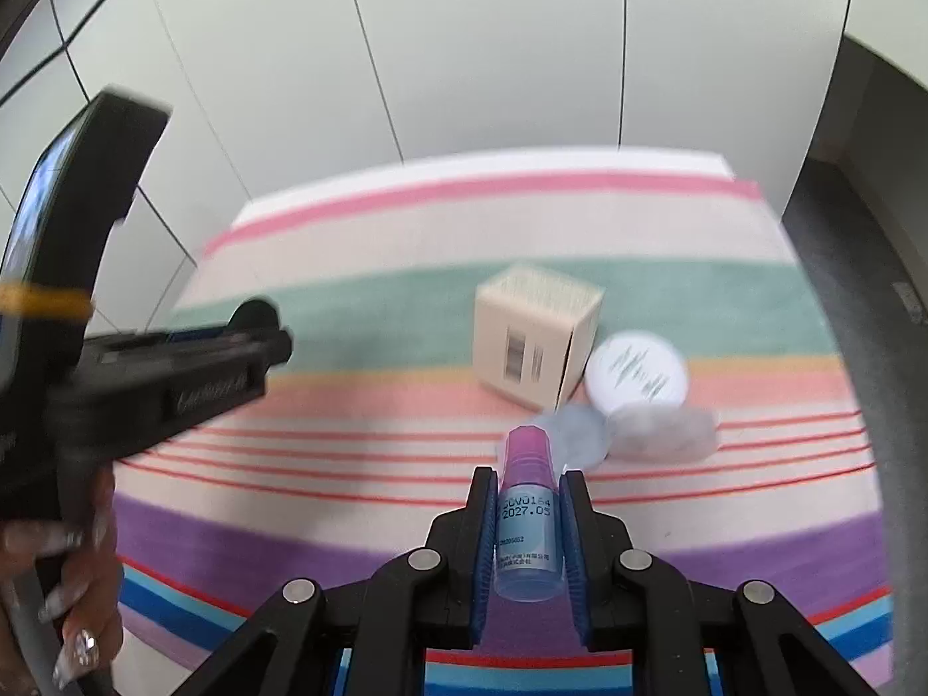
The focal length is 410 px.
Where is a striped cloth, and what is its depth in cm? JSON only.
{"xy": [367, 435], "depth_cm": 22.1}
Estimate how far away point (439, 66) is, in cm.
59.2
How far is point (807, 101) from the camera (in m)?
0.54
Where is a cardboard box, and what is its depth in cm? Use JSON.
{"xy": [533, 318], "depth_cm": 17.9}
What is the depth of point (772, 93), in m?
0.55
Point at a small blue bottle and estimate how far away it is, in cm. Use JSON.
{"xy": [526, 534], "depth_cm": 9.9}
